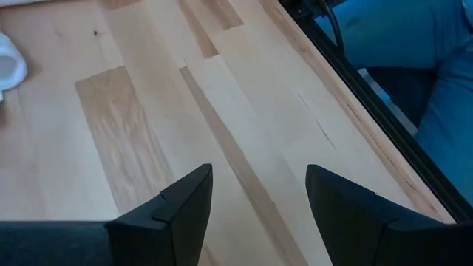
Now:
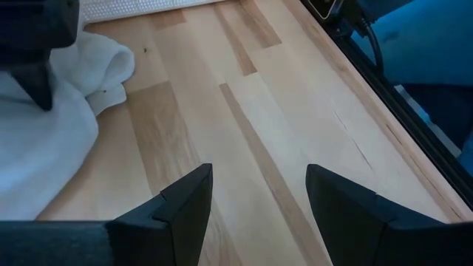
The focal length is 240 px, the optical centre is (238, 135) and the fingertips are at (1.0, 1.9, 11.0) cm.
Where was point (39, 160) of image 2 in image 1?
out of view
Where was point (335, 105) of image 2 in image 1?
[298, 86]
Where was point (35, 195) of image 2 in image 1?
out of view
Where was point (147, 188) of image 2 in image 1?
[104, 179]
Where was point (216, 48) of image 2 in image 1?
[175, 29]
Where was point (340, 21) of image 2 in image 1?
[301, 2]
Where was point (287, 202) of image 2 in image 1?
[255, 190]
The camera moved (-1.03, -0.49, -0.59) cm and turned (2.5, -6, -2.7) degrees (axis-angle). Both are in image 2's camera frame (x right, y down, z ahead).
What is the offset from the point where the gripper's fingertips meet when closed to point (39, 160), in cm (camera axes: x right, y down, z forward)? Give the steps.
Same point in image 1: out of view, so can't triangulate
Estimated depth: about 17.8 cm
Right of the camera: about -15.0 cm
Down from the camera: about 1.9 cm
Offset = (right, down, depth) - fingertips = (-15.0, 1.9, 17.8) - (1.0, 1.9, 11.0) = (-16.0, 0.0, 6.8) cm
Between the fingers? no
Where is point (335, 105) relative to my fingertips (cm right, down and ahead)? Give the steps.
Same point in image 1: (298, 86)
Lens distortion: small
Corrected for the turn = (298, 86) rotated by (-2.5, 6, 2.7) degrees = (327, 99)
Shift in x = 327 - 335 = -8 px, too small to triangulate
Estimated depth: about 23.4 cm
Right of the camera = (x - centre x) * depth / focal length = (335 - 238) * 23.4 / 240 = 9.5 cm
Down from the camera = (y - centre y) * depth / focal length = (105 - 135) * 23.4 / 240 = -2.9 cm
Offset = (right, down, depth) - fingertips = (9.5, -2.9, 23.4) - (1.0, 1.9, 11.0) = (8.5, -4.8, 12.4) cm
Between the fingers? no
